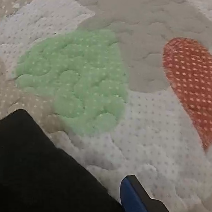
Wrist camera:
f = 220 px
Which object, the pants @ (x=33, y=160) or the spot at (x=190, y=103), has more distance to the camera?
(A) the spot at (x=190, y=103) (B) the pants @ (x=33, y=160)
A
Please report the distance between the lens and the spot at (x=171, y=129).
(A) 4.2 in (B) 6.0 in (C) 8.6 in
B
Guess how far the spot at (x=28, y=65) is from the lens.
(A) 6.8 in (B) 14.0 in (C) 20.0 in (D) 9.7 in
A
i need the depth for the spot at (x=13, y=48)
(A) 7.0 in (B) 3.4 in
A
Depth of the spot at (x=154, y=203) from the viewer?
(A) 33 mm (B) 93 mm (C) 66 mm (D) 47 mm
B
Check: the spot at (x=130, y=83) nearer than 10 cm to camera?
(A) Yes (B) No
B
